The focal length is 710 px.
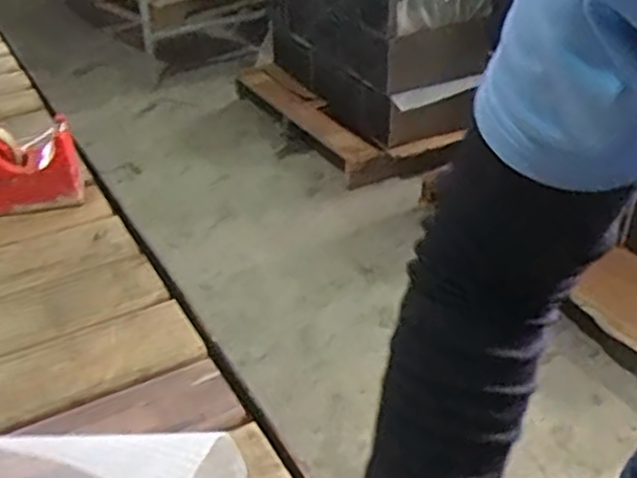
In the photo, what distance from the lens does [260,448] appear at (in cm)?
61.5

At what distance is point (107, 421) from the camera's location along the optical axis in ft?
2.08

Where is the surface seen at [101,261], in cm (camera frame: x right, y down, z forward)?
(-25.8, 2.7, 83.6)

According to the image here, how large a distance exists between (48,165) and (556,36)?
786 mm

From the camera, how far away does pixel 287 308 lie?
1817mm

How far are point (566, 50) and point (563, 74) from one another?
11 millimetres

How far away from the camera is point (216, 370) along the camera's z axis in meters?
0.69

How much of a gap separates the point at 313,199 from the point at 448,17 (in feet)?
2.36

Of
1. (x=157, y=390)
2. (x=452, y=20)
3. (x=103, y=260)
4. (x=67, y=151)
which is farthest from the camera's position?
(x=452, y=20)

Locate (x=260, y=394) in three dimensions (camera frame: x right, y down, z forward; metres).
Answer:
(-0.130, 0.347, 1.586)

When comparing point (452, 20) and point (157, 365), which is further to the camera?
point (452, 20)

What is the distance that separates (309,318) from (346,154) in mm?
814

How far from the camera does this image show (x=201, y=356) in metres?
0.71

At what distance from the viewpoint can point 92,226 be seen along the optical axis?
2.933 ft

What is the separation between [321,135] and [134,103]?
0.79m

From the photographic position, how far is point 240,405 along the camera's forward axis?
65.7 cm

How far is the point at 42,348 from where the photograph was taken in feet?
2.36

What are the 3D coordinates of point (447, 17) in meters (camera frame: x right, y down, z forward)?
(0.411, -0.705, 2.299)

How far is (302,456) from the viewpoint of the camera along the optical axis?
1460 millimetres

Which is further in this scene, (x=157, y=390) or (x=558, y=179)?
(x=157, y=390)

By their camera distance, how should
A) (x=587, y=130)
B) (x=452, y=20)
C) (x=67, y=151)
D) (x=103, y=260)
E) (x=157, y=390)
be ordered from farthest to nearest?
(x=452, y=20) > (x=67, y=151) > (x=103, y=260) > (x=157, y=390) > (x=587, y=130)

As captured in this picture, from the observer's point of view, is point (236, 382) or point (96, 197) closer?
point (236, 382)

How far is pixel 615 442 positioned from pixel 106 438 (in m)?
1.25
